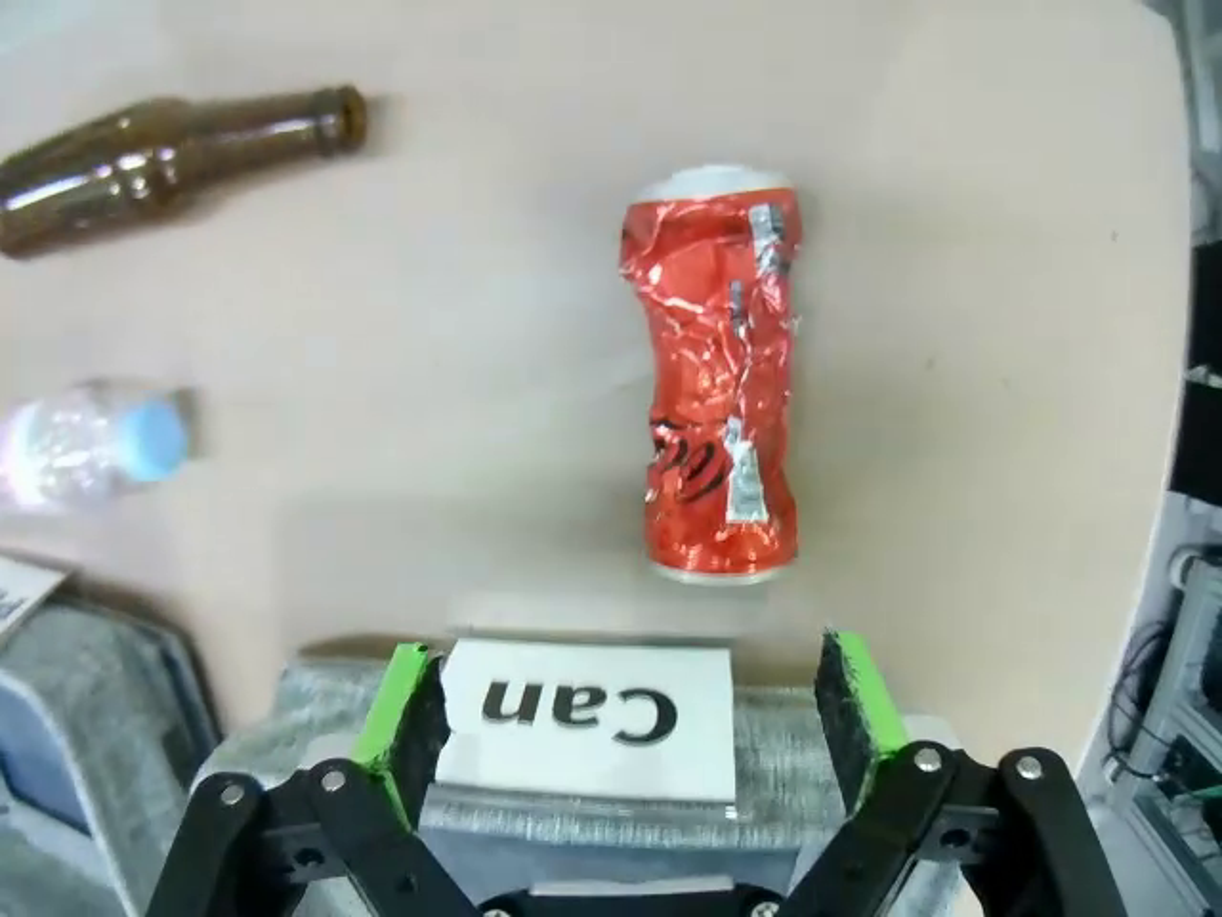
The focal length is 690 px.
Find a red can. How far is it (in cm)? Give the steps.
Location: (711, 234)
Edges: (711, 167), (711, 581)
Apparent size = 581 - 167 = 414 px
Real size: about 12.6 cm
Depth = focal length * real size / apparent size = 690 * 12.6 / 414 = 21.0 cm
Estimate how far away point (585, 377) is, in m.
0.251
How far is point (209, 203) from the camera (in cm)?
24.6
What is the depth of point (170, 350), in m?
0.262
